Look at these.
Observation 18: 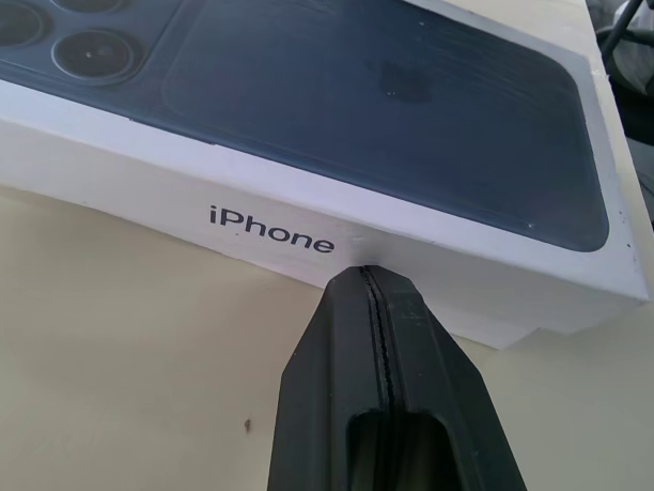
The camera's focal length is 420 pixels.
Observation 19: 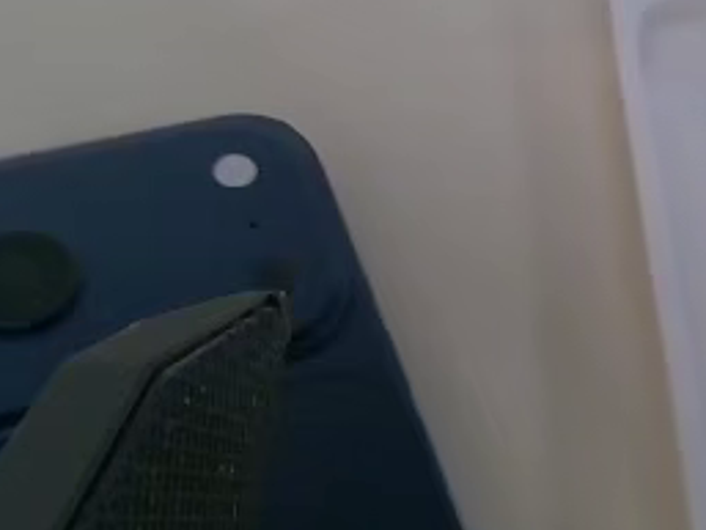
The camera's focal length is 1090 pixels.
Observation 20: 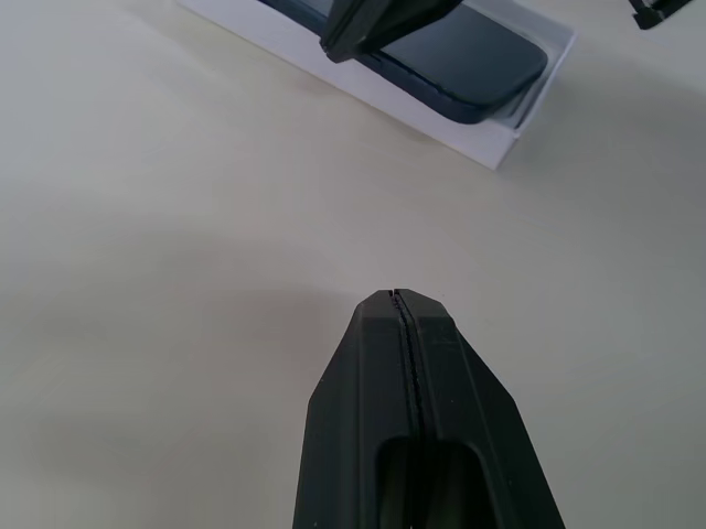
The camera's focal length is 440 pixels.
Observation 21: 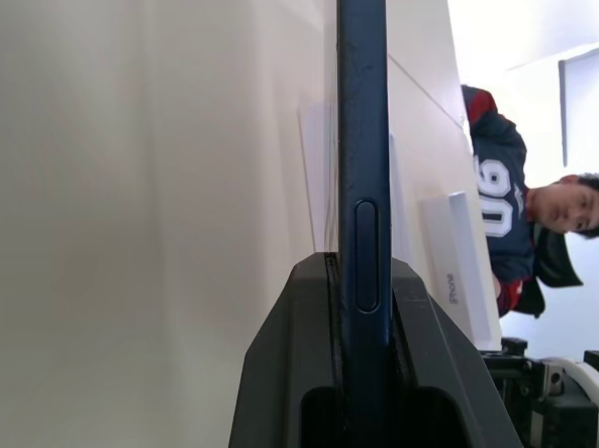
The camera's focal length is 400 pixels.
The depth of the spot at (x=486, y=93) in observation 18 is 0.119 m.
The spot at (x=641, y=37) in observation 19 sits 0.208 m from the camera.
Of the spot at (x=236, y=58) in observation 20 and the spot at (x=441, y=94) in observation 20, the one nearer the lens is the spot at (x=441, y=94) in observation 20.
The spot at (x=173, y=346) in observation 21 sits 0.132 m from the camera.
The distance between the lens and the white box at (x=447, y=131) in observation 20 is 0.183 m.
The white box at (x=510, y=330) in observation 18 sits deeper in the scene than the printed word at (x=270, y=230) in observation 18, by 0.021 m.
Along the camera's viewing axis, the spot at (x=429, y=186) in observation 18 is 0.093 m out.
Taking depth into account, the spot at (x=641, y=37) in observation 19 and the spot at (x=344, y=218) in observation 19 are 0.071 m apart.
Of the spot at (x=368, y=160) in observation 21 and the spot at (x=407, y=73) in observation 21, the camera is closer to the spot at (x=368, y=160) in observation 21.
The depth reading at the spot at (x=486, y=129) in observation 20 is 0.175 m.
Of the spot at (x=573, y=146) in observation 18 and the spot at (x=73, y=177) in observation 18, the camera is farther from the spot at (x=573, y=146) in observation 18.
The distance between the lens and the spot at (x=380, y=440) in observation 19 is 0.152 m.
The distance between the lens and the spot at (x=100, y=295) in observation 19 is 0.164 m.
